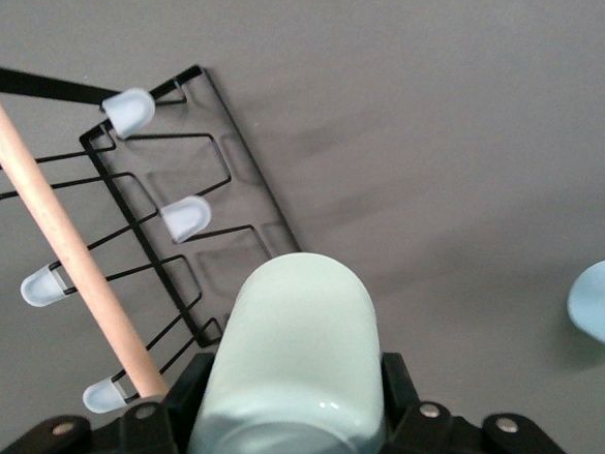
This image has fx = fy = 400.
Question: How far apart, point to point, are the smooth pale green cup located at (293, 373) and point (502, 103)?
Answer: 31.3 centimetres.

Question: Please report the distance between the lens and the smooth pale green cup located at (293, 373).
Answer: 11.5 centimetres.

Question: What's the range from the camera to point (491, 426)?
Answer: 10.1 centimetres.

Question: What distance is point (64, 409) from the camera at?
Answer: 43.2 centimetres.

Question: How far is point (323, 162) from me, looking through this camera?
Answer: 35.6 centimetres.

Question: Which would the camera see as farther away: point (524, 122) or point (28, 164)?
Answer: Point (524, 122).

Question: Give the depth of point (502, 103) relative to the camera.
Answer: 33.2 centimetres.

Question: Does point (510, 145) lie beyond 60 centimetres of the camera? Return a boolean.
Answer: False

